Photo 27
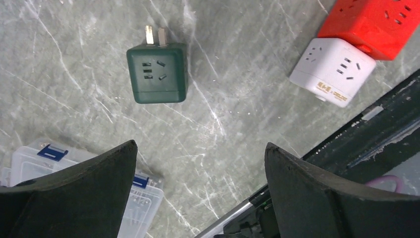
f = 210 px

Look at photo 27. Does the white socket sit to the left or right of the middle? right
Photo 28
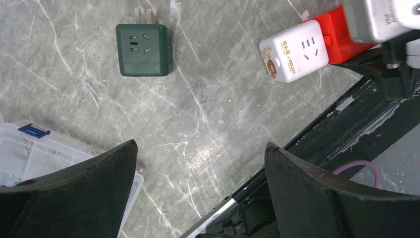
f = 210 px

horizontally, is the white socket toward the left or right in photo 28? right
